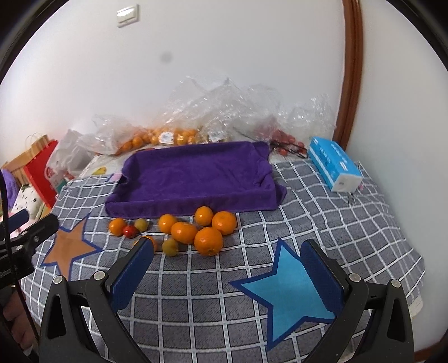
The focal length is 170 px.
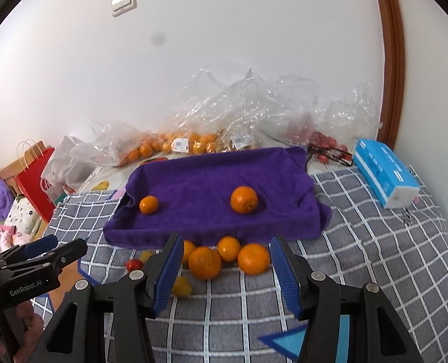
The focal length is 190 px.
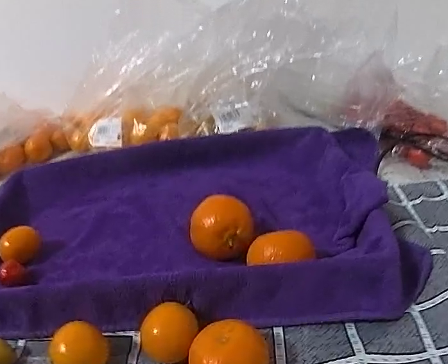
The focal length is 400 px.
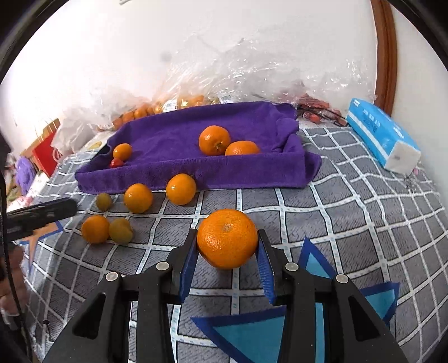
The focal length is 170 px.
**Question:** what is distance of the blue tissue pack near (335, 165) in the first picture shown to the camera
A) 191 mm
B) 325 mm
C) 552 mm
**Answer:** B) 325 mm

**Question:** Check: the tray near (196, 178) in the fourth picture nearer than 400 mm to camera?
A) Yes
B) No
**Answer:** A) Yes

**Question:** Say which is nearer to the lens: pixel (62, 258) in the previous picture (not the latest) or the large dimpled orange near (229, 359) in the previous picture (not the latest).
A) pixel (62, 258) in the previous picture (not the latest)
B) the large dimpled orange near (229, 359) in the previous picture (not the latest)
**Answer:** B) the large dimpled orange near (229, 359) in the previous picture (not the latest)

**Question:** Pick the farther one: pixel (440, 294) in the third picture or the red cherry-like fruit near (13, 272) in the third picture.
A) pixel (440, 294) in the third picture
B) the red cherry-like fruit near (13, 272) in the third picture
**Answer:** B) the red cherry-like fruit near (13, 272) in the third picture

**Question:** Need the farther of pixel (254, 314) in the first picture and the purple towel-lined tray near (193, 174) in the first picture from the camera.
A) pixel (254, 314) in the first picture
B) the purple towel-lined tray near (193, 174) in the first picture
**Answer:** B) the purple towel-lined tray near (193, 174) in the first picture

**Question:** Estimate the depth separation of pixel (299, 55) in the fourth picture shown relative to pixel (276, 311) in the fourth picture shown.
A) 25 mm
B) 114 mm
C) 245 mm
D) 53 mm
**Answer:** C) 245 mm

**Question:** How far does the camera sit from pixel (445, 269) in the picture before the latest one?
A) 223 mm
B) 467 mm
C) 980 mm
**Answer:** A) 223 mm

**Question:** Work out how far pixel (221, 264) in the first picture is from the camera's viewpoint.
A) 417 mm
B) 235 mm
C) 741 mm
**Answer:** B) 235 mm

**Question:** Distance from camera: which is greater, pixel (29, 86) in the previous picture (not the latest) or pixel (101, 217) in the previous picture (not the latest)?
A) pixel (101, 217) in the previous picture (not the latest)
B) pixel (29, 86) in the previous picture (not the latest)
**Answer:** B) pixel (29, 86) in the previous picture (not the latest)

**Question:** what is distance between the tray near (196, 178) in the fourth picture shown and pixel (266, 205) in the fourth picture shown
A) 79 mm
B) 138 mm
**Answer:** A) 79 mm

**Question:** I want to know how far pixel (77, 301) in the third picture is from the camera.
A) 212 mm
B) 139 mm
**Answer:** A) 212 mm

